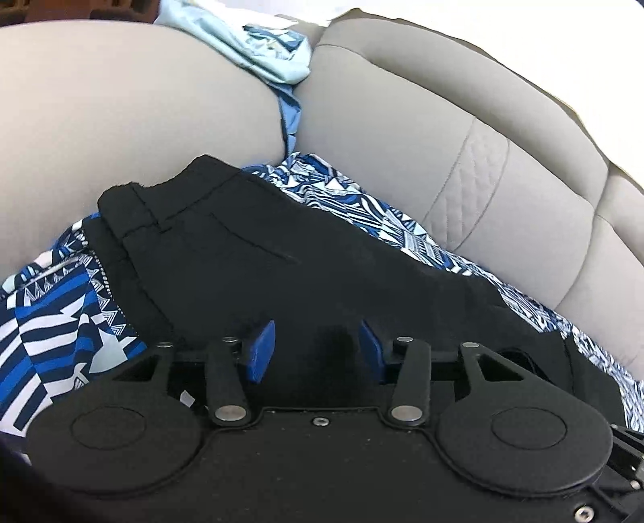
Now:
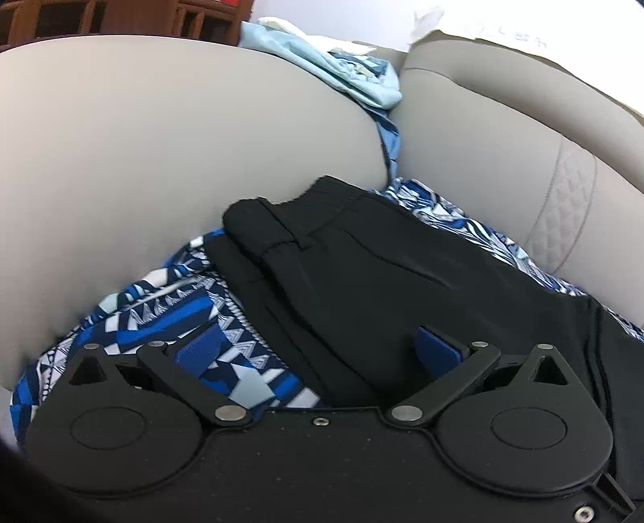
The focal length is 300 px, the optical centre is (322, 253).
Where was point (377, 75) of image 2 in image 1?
[290, 50]
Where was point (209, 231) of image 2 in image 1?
[88, 215]
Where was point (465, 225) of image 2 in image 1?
[358, 201]
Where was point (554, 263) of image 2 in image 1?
[454, 240]
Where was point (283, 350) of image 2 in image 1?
[135, 321]
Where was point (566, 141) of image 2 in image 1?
[478, 123]
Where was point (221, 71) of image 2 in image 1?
[118, 57]
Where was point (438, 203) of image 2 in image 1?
[333, 178]
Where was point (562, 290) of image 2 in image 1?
[455, 269]
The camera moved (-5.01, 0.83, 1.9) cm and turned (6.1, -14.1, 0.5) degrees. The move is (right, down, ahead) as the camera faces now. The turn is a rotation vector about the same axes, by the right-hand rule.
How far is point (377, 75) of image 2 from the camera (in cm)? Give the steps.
Same point in image 1: (290, 50)
Lens distortion: too large to triangulate
Estimated depth ≈ 53.0 cm
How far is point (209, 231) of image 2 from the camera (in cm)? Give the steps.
Same point in image 1: (88, 215)
Lens distortion: too large to triangulate
Estimated depth ≈ 19.5 cm
